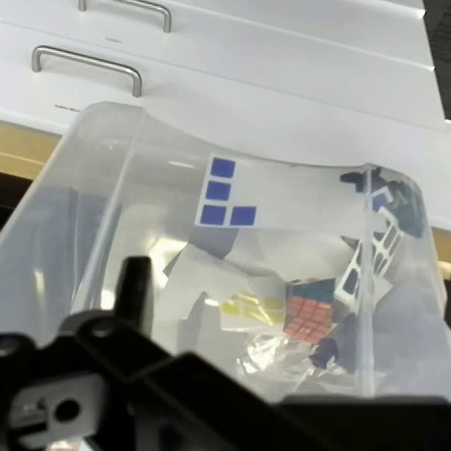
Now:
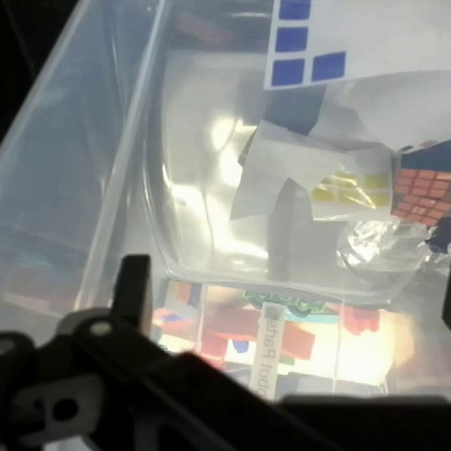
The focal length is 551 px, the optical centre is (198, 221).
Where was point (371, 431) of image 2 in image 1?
on the gripper
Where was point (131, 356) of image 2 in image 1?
on the gripper
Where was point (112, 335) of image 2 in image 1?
on the gripper
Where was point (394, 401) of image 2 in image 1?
on the gripper
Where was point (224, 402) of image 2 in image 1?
on the gripper
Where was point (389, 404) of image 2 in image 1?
on the gripper
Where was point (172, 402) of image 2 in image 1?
on the gripper
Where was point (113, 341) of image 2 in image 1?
on the gripper
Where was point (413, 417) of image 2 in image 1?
on the gripper
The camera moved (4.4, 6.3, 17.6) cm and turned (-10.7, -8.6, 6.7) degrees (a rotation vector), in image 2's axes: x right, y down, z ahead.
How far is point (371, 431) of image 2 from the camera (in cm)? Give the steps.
Match in image 1: it moves with the camera, so can't triangulate
Depth by eye: about 8.9 cm
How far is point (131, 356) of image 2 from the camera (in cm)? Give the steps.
Match in image 1: it moves with the camera, so can't triangulate
Depth by eye: about 10.5 cm
